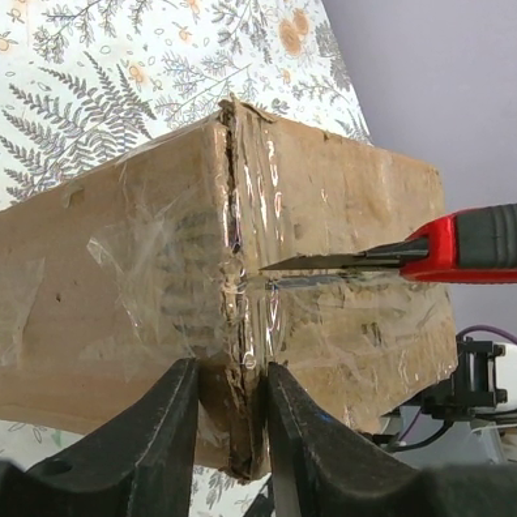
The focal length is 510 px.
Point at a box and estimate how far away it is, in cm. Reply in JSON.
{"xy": [120, 273], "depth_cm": 16.5}
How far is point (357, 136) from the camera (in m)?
0.672
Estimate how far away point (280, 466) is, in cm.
10.2
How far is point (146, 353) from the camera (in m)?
0.158
